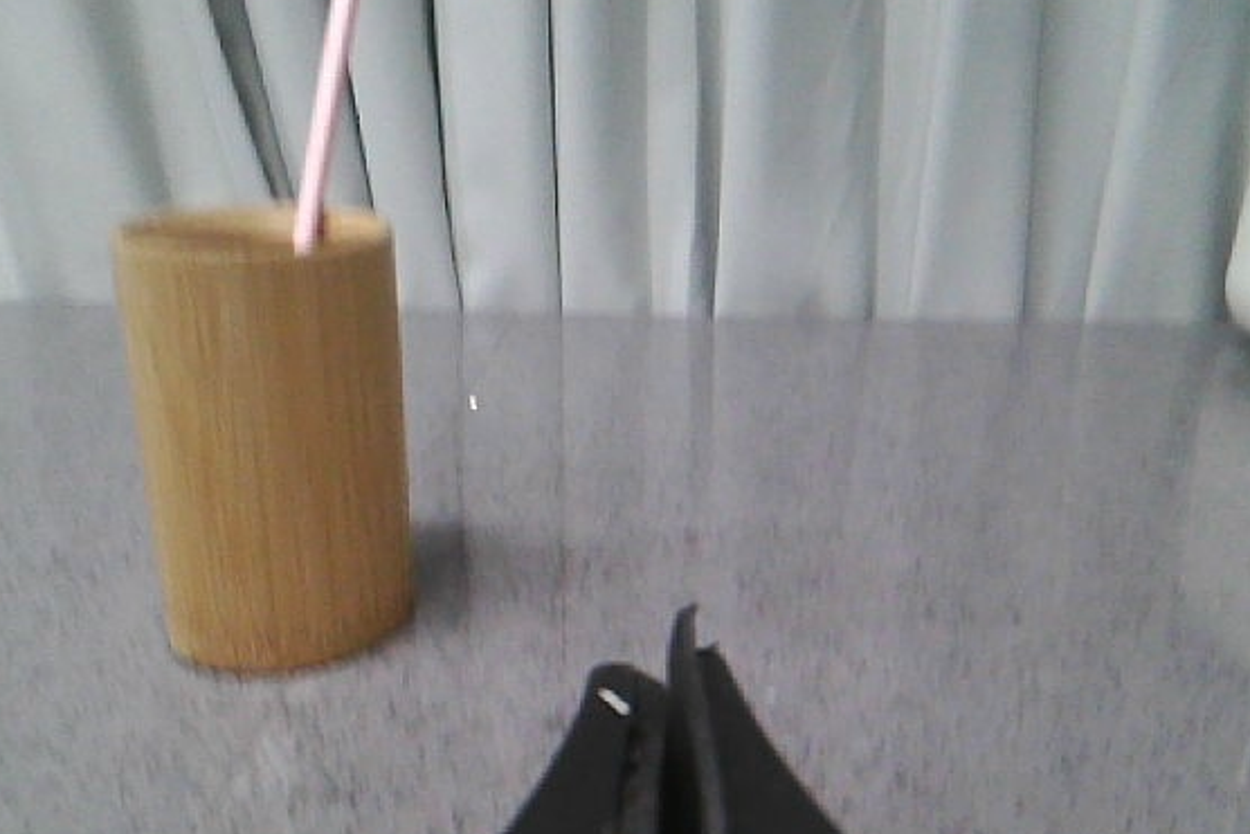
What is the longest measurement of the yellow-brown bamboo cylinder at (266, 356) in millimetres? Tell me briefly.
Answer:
My estimate is 152 millimeters.
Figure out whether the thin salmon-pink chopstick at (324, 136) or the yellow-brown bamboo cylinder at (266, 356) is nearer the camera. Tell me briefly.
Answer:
The yellow-brown bamboo cylinder.
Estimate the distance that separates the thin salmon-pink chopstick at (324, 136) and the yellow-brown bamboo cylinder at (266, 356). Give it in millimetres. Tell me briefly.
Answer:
I get 100 millimeters.
